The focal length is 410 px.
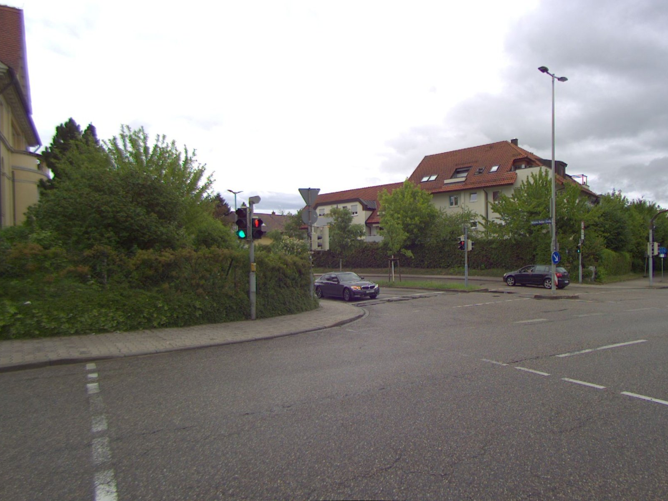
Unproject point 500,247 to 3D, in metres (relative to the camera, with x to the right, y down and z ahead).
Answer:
(14.09, -0.23, 33.81)

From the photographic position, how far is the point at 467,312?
486 inches

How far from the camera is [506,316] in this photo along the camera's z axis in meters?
11.5

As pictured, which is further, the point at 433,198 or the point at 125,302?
the point at 433,198

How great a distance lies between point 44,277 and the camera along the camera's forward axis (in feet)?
27.4

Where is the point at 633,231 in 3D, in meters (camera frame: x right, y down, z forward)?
(34.11, -2.04, 44.77)

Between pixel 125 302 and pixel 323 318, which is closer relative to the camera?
pixel 125 302

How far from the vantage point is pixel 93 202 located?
9.71 metres

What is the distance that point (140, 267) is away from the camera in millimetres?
9700

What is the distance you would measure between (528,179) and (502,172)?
277cm

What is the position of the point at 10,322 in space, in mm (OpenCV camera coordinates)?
(-5948, 1276, 7975)

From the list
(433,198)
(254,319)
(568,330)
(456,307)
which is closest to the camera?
(568,330)

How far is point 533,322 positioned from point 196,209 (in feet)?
38.8

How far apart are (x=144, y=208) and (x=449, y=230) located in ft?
105

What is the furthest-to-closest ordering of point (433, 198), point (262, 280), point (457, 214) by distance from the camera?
1. point (433, 198)
2. point (457, 214)
3. point (262, 280)

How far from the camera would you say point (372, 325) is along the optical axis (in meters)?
10.0

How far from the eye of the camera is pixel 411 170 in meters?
52.4

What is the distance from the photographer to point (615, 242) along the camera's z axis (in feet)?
127

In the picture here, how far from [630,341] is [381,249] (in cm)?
3670

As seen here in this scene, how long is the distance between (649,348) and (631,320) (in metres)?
4.04

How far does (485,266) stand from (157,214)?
30.1m

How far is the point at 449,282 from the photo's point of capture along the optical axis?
79.0 ft
